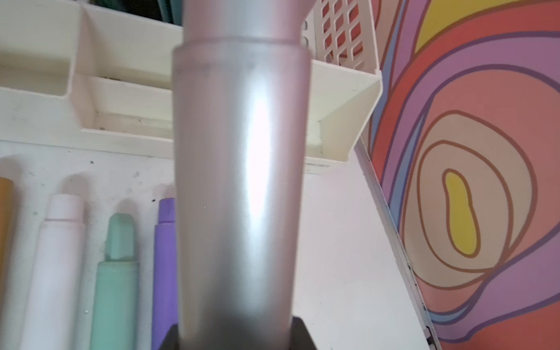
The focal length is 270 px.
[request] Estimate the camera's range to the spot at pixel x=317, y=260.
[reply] Looks like 30.1 cm.
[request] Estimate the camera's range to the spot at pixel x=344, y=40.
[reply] Looks like 32.6 cm.
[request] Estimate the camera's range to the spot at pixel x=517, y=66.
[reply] Looks like 28.7 cm.
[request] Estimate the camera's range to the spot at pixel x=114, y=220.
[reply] Looks like 19.6 cm.
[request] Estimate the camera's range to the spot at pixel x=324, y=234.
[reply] Looks like 31.3 cm.
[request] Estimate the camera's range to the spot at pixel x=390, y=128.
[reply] Looks like 40.0 cm.
